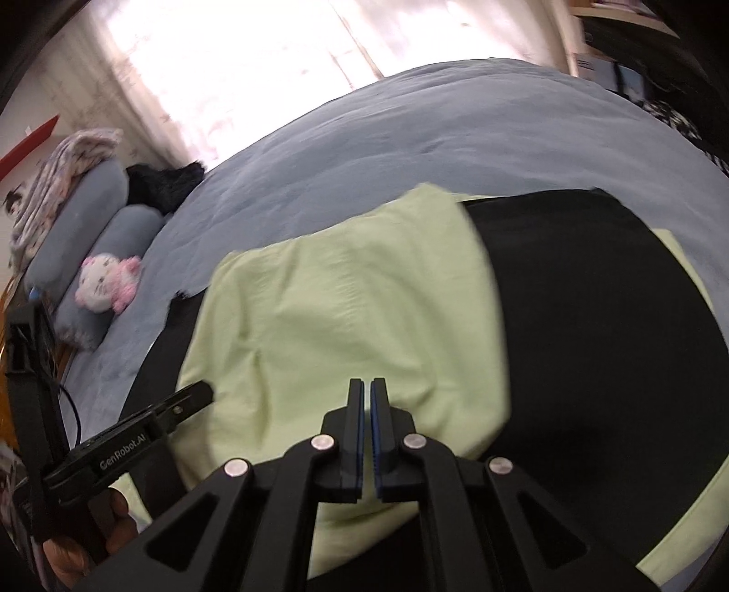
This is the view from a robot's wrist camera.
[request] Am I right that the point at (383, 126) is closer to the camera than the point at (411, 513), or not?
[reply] no
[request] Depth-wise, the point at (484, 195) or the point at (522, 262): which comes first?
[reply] The closer one is the point at (522, 262).
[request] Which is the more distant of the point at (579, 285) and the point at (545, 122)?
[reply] That's the point at (545, 122).
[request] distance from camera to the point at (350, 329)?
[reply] Close to 167 mm.
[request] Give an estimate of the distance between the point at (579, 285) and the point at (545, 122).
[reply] About 309 mm, straight-line.
